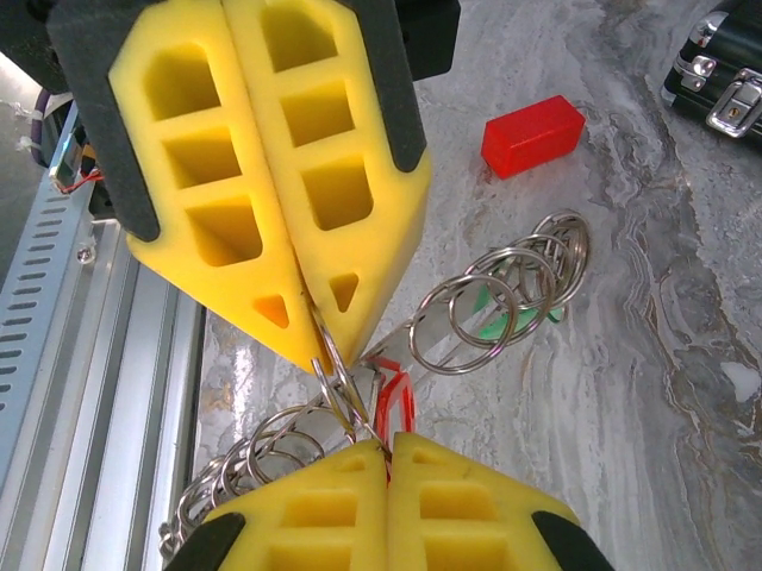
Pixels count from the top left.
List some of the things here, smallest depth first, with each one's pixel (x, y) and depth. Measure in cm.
- black case: [716, 77]; 29.7 cm
- red block: [526, 138]; 29.9 cm

